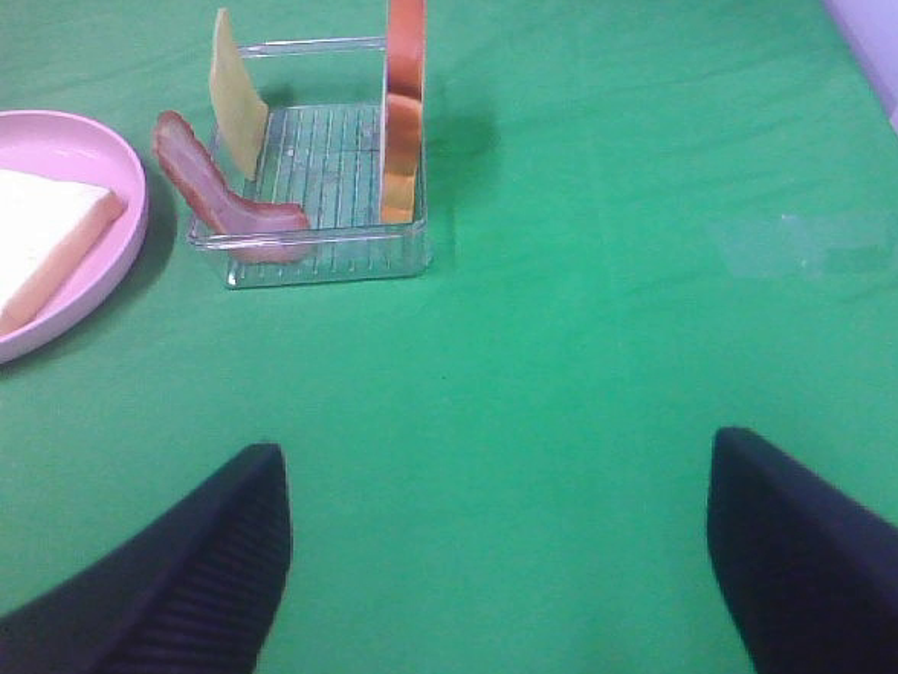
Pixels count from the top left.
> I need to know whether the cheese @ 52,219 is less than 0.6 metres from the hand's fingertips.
yes
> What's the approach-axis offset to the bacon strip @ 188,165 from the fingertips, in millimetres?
It's 325 millimetres.
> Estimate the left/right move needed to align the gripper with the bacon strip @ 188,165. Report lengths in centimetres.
16.0 centimetres to the left, roughly.
